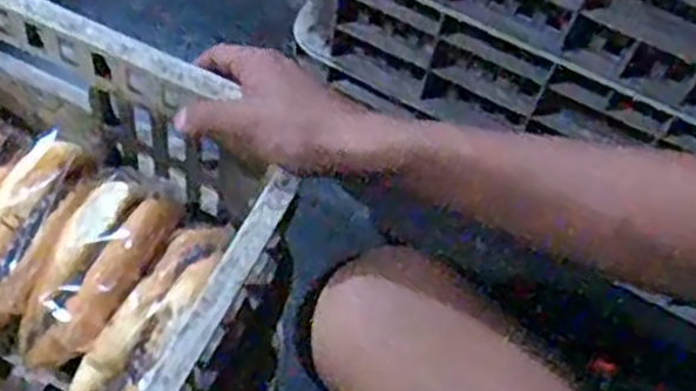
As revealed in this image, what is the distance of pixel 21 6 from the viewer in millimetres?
515

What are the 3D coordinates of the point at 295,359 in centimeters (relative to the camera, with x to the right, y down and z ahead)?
(-3.1, 9.6, 49.6)

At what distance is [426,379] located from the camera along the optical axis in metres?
0.480

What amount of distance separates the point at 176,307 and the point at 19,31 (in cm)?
21.4

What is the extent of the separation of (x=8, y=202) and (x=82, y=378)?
11.7 cm

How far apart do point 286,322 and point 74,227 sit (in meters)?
0.138

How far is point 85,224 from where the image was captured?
1.621ft

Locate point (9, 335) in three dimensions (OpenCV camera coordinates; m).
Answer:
(-0.221, 0.092, 0.541)

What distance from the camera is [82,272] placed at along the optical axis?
1.613 ft

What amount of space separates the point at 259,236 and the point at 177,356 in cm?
7.7

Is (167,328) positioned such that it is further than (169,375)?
Yes

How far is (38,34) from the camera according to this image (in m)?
0.530

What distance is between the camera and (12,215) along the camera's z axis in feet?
1.642

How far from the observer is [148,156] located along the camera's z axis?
0.578 meters

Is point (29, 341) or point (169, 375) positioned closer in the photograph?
point (169, 375)

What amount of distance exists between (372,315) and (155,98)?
19.1 cm

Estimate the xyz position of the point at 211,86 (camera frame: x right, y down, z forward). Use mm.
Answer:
(-80, -64, 492)

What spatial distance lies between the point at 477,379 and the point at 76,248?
0.789ft

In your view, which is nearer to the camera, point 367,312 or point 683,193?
point 683,193

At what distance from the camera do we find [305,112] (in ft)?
1.493

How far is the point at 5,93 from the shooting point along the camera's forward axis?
60.4 cm
